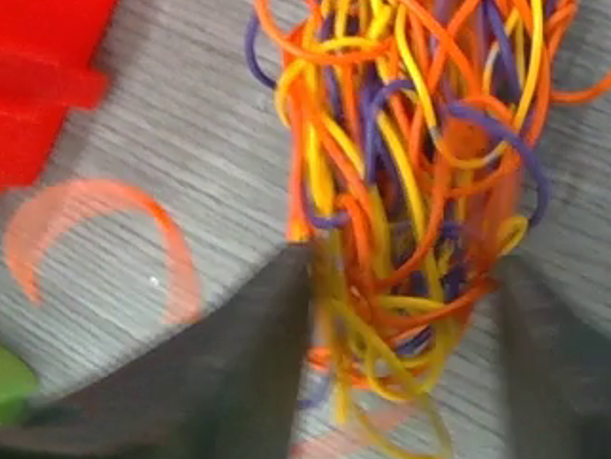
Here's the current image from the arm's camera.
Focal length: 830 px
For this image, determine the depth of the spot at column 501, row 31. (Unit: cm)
13.9

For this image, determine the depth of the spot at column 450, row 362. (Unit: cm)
18.0

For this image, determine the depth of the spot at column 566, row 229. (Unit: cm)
16.8

